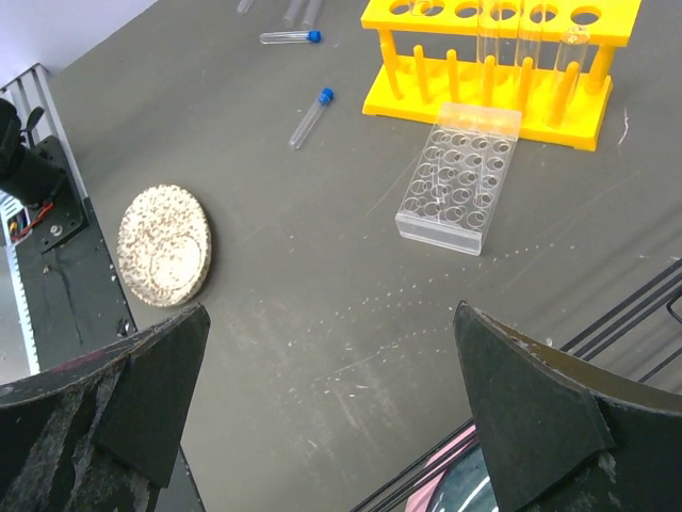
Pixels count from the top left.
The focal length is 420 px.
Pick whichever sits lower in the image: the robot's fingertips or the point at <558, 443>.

The point at <558, 443>.

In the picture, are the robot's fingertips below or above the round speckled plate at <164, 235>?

Below.

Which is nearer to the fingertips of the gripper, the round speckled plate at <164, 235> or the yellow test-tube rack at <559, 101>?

The yellow test-tube rack.

